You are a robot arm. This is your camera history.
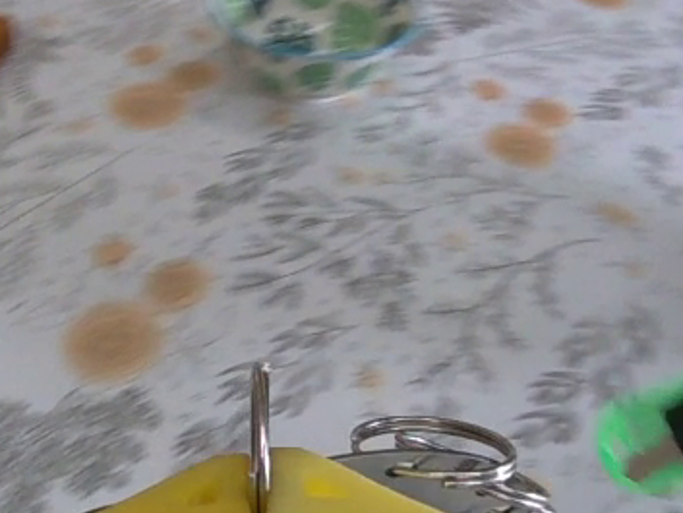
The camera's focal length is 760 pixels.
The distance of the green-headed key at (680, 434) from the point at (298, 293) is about 19.9 cm.
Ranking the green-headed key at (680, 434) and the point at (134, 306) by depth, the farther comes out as the point at (134, 306).
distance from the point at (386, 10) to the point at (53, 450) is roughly 32.2 cm
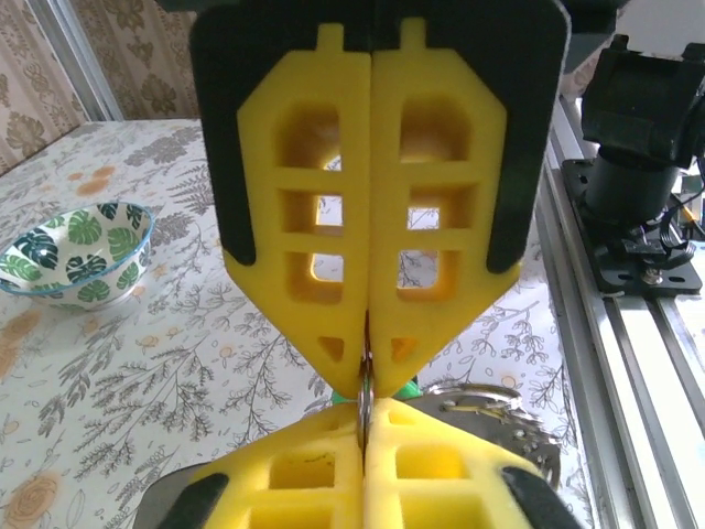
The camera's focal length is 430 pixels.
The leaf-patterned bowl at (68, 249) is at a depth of 39.5 cm.
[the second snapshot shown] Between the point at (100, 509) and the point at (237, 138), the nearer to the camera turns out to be the point at (237, 138).
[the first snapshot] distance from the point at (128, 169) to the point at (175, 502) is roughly 34.2 cm
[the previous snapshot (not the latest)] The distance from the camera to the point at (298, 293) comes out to 35.2 cm.
